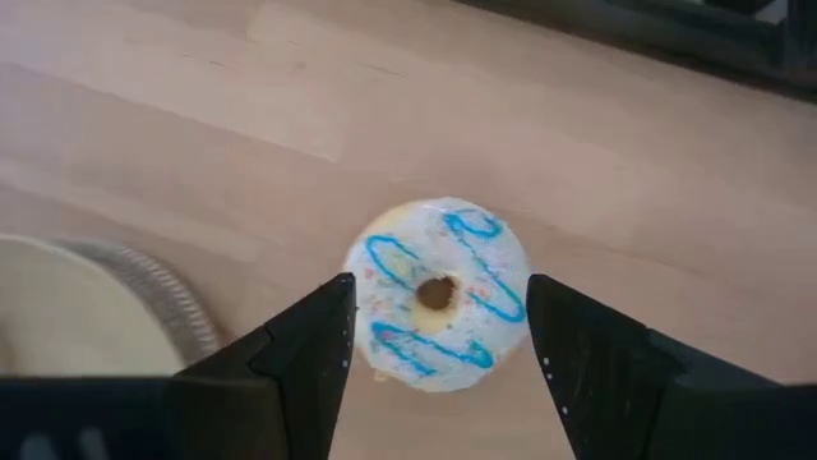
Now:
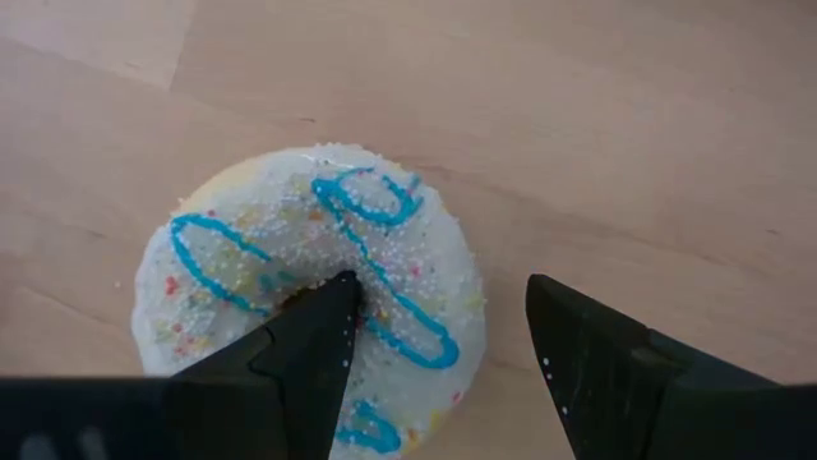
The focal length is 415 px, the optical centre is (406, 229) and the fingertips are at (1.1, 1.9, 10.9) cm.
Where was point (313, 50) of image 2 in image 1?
[425, 136]
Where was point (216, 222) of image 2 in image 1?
[391, 239]
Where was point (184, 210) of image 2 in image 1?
[372, 232]
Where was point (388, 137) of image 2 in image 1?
[471, 186]
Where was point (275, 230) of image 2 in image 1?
[422, 242]
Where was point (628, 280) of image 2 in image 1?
[619, 276]
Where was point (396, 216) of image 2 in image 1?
[490, 233]
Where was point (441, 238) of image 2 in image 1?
[515, 247]
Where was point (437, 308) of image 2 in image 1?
[517, 289]
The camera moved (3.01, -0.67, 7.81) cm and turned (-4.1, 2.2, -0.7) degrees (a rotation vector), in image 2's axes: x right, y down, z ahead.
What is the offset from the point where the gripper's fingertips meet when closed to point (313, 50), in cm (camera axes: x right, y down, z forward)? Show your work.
Same point in image 1: (425, 136)
Lens distortion: small
Corrected for the turn = (425, 136) rotated by (4.1, -2.2, 0.7) degrees = (411, 105)
Shift in x = 411 − 313 = 98 px
Pixels from centre = 411 − 406 = 5 px
Depth = (focal length × move right − pixels from centre × move ahead) / shift = (415 × 3.01 − 5 × 7.81) / 98 = (1249.15 − 39.05) / 98 = 1210.1 / 98 = 12.3 cm
Right of the camera = (x − centre x) × depth / focal length = (313 − 406) × 12.3 / 415 = -2.8 cm
Down from the camera = (y − centre y) × depth / focal length = (50 − 229) × 12.3 / 415 = -5.3 cm
From the fingertips = (right, down, depth) − fingertips = (-2.8, -5.3, 12.3) − (1.1, 1.9, 10.9) = (-3.9, -7.2, 1.4) cm
Between the fingers? no
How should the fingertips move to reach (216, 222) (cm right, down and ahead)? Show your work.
Same point in image 1: (391, 239)
Lens distortion: small
Corrected for the turn = (391, 239) rotated by (4.1, -2.2, 0.7) degrees = (375, 209)
Shift in x = 375 − 216 = 159 px
Pixels from centre = 375 − 406 = -31 px
Depth = (focal length × move right − pixels from centre × move ahead) / shift = (415 × 3.01 − (-31) × 7.81) / 159 = (1249.15 − (-242.11)) / 159 = 1491.26 / 159 = 9.4 cm
Right of the camera = (x − centre x) × depth / focal length = (216 − 406) × 9.4 / 415 = -4.3 cm
Down from the camera = (y − centre y) × depth / focal length = (222 − 229) × 9.4 / 415 = -0.2 cm
From the fingertips = (right, down, depth) − fingertips = (-4.3, -0.2, 9.4) − (1.1, 1.9, 10.9) = (-5.4, -2.1, -1.5) cm
Between the fingers? no
